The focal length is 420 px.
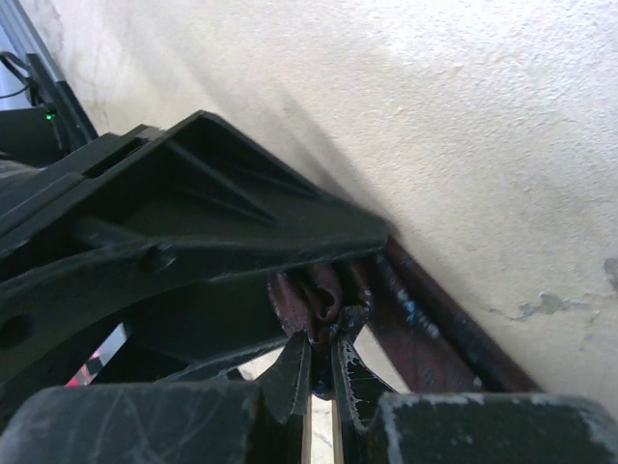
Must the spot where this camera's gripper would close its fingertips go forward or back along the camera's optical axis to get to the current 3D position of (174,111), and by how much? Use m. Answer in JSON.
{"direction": "forward", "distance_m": 0.125}

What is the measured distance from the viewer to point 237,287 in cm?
17.8

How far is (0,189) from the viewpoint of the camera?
0.426 feet

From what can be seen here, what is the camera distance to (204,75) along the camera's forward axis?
229 mm

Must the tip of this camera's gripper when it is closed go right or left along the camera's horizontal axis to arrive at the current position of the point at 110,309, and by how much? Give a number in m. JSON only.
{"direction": "left", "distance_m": 0.056}

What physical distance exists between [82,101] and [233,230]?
37.5 centimetres

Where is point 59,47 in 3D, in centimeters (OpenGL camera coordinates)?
(-25.0, 18.4, -43.1)

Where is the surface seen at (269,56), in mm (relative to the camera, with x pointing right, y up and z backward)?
(-17, 76, -183)

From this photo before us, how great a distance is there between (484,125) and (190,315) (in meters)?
0.13

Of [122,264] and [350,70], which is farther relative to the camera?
[350,70]

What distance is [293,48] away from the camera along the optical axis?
17.0 cm

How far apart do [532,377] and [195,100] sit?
217 millimetres

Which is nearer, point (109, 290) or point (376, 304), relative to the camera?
point (109, 290)

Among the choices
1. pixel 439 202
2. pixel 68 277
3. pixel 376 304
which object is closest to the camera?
pixel 68 277

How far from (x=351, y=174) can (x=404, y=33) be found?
0.180ft

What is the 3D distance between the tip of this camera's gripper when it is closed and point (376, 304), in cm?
3.4

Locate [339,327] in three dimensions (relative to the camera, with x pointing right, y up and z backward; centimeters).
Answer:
(1.0, -3.2, -14.1)

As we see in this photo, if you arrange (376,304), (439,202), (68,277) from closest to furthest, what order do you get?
(68,277) → (439,202) → (376,304)

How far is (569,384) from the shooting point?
12.1 centimetres

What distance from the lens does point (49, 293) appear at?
9.3cm

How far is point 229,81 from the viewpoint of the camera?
8.40 inches

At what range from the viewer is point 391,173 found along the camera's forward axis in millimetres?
150

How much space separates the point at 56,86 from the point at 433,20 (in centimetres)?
46.5

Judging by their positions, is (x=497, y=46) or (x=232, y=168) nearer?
(x=497, y=46)

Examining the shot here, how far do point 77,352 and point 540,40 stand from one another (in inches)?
6.35

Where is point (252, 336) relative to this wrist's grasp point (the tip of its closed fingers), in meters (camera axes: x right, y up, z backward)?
(-0.027, -0.002, -0.015)

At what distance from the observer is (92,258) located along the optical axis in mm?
101
